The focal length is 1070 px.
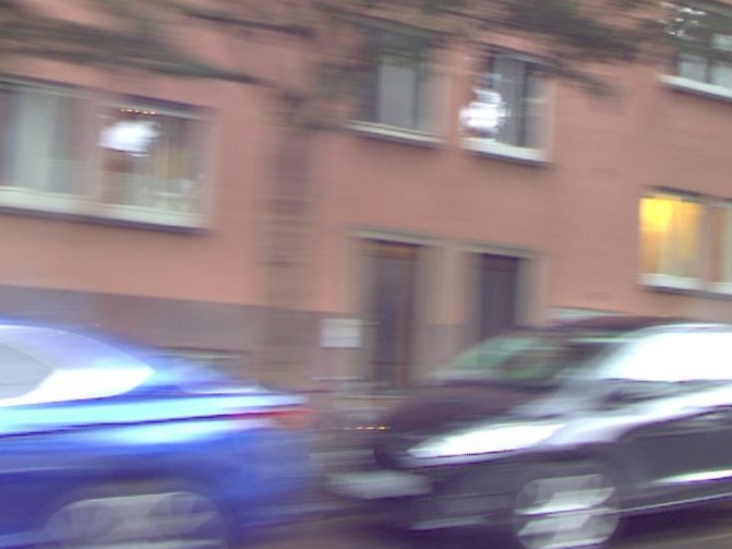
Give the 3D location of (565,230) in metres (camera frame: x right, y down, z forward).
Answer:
(2.74, -0.58, 15.61)

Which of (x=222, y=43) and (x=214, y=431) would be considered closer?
(x=214, y=431)

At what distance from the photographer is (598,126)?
16.0m

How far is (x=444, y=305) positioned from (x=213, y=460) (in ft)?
30.2

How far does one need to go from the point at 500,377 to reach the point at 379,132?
22.8 feet

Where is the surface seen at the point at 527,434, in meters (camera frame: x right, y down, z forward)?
(0.93, 0.91, 6.54)

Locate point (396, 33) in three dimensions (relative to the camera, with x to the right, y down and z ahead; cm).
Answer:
(23, -190, 895)

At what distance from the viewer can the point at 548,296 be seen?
15351 mm

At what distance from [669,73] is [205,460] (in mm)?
13400

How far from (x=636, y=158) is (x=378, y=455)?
34.6 ft

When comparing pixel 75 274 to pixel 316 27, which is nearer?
pixel 316 27

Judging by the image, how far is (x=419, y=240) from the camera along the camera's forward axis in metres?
14.3

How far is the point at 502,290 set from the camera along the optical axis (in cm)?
1523

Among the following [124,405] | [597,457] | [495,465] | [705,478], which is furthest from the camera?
[705,478]

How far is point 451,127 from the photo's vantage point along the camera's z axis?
14524 mm

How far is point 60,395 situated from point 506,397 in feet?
9.96

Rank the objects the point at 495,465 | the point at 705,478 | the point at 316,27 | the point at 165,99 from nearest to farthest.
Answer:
1. the point at 495,465
2. the point at 705,478
3. the point at 316,27
4. the point at 165,99

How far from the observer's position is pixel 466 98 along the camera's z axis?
48.4 feet

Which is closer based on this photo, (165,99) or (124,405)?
(124,405)

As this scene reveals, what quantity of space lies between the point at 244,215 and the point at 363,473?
6334 millimetres

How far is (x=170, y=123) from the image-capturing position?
16179 millimetres

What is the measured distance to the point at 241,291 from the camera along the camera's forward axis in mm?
12758

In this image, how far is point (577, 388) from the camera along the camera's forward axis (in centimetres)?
700
